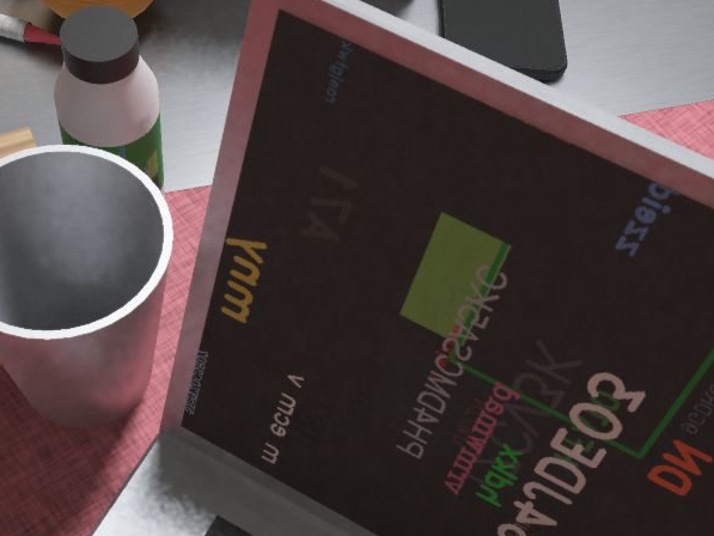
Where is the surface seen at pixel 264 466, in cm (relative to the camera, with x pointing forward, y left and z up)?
(40.8, 3.6, -7.8)

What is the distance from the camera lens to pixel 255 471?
0.414m

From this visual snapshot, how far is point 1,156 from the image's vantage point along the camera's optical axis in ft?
1.515

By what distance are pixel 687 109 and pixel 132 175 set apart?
12.94 inches

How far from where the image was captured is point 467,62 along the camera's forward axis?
28.0 centimetres

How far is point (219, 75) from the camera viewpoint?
0.541 m

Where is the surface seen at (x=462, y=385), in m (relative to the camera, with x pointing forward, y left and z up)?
(0.343, -0.035, -0.039)

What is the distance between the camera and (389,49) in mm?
287

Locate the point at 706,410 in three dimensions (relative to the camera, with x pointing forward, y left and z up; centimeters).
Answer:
(31.0, -10.3, -4.2)

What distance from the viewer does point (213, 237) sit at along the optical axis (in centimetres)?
35.3

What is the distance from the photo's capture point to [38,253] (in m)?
0.415

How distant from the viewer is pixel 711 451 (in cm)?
31.7

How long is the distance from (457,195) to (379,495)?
139mm

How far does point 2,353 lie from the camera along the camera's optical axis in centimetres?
36.4
